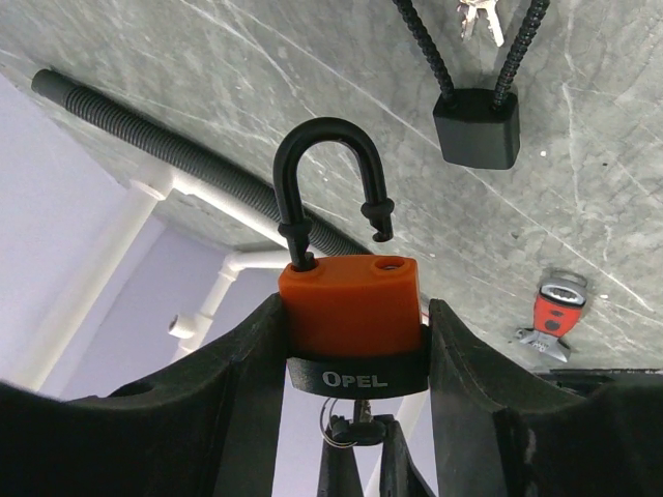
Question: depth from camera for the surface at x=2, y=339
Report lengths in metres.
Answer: approx. 0.665 m

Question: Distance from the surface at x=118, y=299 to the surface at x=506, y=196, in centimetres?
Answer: approx. 84.3 cm

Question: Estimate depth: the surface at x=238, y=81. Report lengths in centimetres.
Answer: approx. 27.3 cm

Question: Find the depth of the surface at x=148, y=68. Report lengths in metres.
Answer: approx. 0.313 m

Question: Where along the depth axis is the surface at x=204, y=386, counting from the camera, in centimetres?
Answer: approx. 7.5 cm

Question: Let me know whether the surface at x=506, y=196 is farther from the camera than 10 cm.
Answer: yes

